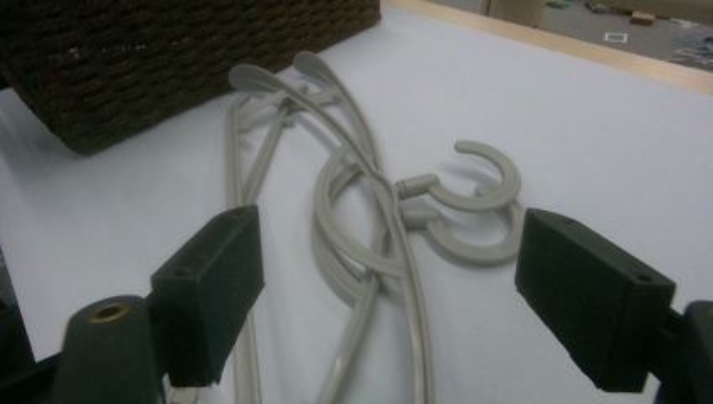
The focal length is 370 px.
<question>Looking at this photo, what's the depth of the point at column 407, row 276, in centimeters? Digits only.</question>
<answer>20.2</answer>
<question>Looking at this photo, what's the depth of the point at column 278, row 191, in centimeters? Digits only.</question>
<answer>26.6</answer>
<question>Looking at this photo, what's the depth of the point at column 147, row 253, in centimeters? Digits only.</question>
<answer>23.2</answer>
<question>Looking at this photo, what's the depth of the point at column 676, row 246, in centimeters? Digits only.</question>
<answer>21.3</answer>
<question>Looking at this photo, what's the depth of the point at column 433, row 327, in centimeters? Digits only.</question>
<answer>18.8</answer>
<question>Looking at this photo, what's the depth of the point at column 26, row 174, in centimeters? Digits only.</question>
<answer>29.6</answer>
